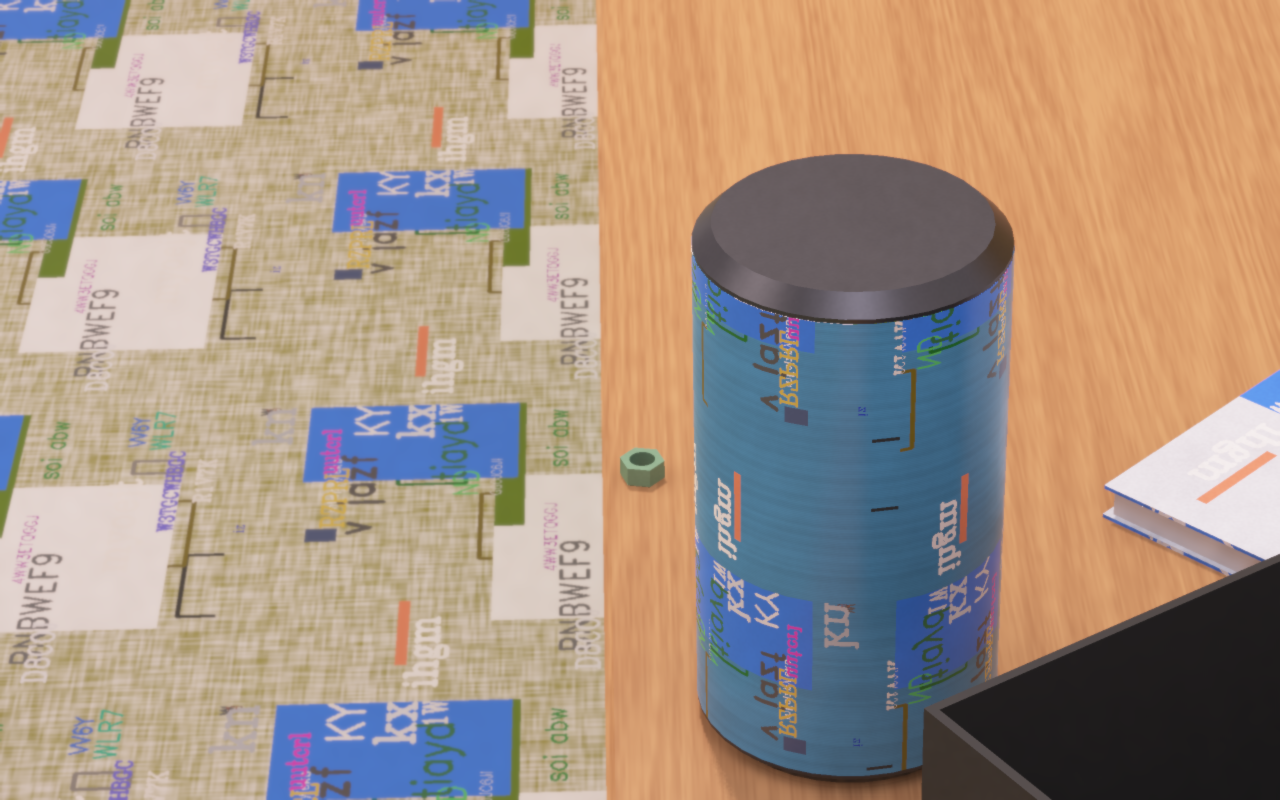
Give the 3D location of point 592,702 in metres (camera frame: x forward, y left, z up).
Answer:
(2.170, 0.029, -0.183)

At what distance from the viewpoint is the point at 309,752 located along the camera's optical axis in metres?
2.134

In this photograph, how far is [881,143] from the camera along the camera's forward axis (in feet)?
3.351

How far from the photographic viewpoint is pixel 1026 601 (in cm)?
82.9

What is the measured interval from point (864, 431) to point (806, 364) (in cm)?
1.9

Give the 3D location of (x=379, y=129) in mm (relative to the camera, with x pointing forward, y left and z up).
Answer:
(2811, 204, 212)

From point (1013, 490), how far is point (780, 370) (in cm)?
16.5

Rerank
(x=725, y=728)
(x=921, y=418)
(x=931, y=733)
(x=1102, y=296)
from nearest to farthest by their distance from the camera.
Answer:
(x=931, y=733) < (x=921, y=418) < (x=725, y=728) < (x=1102, y=296)

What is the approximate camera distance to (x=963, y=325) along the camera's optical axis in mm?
716

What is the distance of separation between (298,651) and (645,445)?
1357 millimetres

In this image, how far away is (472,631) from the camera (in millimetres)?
2235

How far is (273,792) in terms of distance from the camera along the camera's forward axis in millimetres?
2102

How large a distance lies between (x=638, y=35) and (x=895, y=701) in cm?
37.3

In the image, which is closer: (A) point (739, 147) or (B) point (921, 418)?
(B) point (921, 418)

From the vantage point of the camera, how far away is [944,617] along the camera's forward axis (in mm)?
752

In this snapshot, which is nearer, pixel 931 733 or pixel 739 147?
pixel 931 733

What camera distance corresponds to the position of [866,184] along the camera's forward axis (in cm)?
74.6
